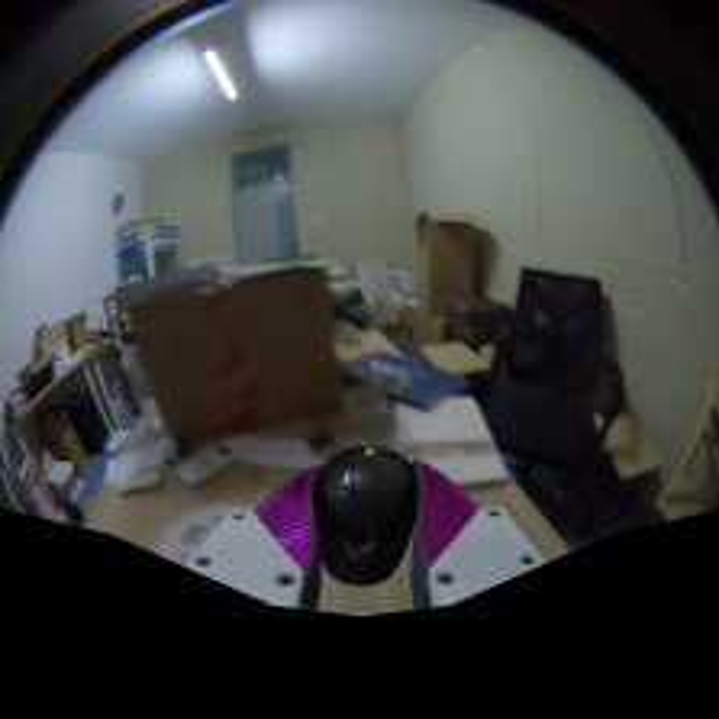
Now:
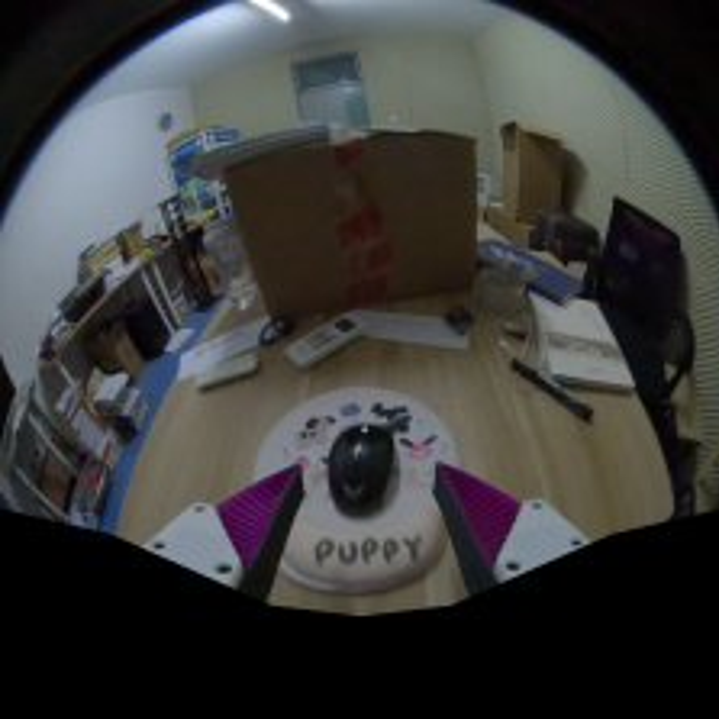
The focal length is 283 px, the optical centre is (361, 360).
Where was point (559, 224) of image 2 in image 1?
[468, 311]
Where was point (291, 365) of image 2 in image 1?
[182, 483]
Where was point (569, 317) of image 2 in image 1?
[434, 422]
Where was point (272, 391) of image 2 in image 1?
[168, 502]
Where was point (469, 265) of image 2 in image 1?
[332, 390]
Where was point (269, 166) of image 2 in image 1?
[158, 311]
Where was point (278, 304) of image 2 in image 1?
[176, 429]
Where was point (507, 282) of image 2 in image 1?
[372, 399]
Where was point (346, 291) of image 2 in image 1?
[228, 420]
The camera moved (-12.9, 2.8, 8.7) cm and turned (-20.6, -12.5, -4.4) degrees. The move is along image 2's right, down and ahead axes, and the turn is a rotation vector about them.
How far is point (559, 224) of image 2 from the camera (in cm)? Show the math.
In image 1: (468, 311)
Lens distortion: too large to triangulate
Depth ≈ 122.2 cm
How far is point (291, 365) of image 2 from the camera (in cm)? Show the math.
In image 1: (182, 483)
Lens distortion: too large to triangulate
Depth ≈ 43.9 cm
